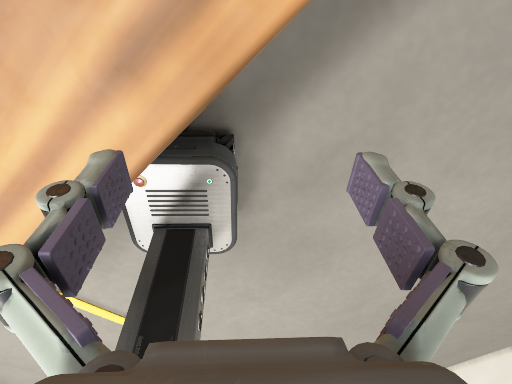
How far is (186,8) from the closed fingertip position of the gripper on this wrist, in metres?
0.095

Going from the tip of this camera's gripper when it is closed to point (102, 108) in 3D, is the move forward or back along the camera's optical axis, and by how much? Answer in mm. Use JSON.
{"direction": "forward", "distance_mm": 46}

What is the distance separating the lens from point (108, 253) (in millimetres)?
1525

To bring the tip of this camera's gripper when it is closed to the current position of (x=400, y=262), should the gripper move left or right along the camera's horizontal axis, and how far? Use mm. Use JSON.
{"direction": "right", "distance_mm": 57}

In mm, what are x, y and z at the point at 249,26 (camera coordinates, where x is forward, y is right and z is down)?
(162, -4, -93)

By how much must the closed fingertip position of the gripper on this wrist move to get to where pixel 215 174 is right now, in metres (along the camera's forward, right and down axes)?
(0.823, -0.128, -0.048)

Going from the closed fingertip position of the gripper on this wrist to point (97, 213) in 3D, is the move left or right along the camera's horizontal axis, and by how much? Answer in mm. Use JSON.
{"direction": "left", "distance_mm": 56}

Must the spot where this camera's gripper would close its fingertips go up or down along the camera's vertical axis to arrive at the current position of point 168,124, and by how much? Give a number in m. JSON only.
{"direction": "up", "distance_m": 0.035}

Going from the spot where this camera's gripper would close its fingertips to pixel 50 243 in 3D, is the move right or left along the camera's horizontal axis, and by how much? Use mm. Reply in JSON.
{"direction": "left", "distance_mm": 54}

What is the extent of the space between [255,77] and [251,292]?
1298mm

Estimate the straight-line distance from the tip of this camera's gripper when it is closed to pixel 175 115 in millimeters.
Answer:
80

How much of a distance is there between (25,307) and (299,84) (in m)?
1.078

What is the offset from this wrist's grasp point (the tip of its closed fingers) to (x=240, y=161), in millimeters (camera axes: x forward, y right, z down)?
(1087, -59, -119)

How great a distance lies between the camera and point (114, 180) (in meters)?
0.122

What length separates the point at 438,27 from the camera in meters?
0.954

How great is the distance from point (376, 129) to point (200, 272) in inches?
34.36

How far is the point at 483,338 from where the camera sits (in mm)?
2369

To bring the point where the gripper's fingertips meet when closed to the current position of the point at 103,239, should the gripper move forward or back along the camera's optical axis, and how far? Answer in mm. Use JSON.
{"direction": "back", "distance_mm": 27}

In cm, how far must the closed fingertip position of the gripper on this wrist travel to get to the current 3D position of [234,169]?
85.6

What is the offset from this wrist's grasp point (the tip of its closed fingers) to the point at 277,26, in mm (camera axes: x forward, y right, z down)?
(25, 19, -83)
